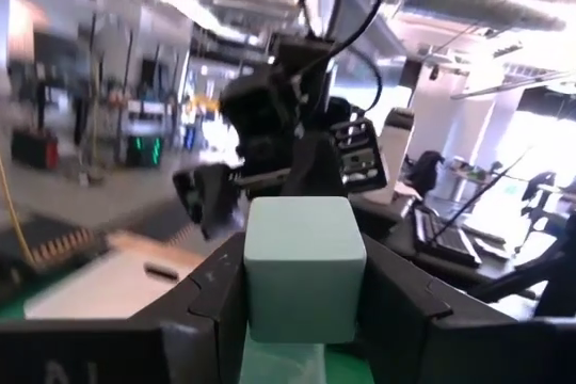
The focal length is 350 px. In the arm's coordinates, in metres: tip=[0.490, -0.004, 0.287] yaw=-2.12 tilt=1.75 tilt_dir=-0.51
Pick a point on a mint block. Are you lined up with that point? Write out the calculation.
Mint block: at (303, 267)
Where the gripper would land, going straight down: (297, 255)
Error right in the image ≈ -0.002 m
Error up in the image ≈ -0.024 m
Image right, in the arm's axes = (cos(yaw), sin(yaw)) = (cos(-2.12), sin(-2.12)) = (-0.522, -0.853)
Image up, in the arm's axes = (-sin(yaw), cos(yaw)) = (0.853, -0.522)
Move = error right × image right + error up × image up = -0.002 × (-0.522, -0.853) + (-0.024) × (0.853, -0.522) = (-0.019, 0.014) m
Target = tip + move = (0.490, -0.004) + (-0.019, 0.014) = (0.471, 0.010) m
Length of the move = √((-0.019)² + 0.014²) = 0.024 m
Lined up (within 0.02 m)? 0.024 ≥ 0.02, so no
